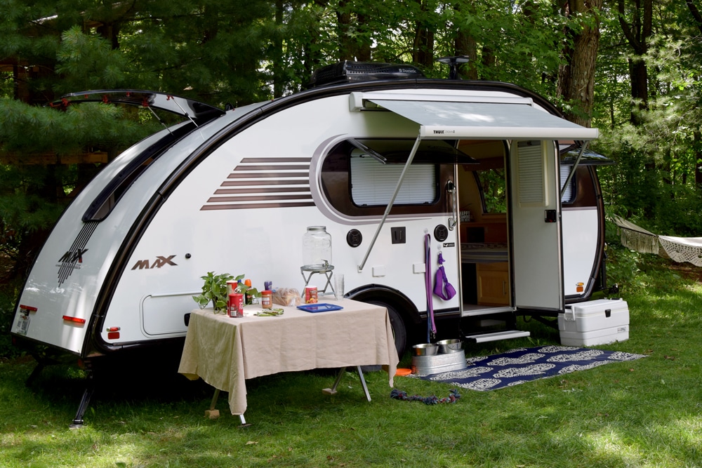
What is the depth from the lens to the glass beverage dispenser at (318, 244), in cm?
649.6
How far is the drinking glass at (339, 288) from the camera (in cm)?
616.8
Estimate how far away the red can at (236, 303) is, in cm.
535.5
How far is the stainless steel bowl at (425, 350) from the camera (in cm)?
707.4
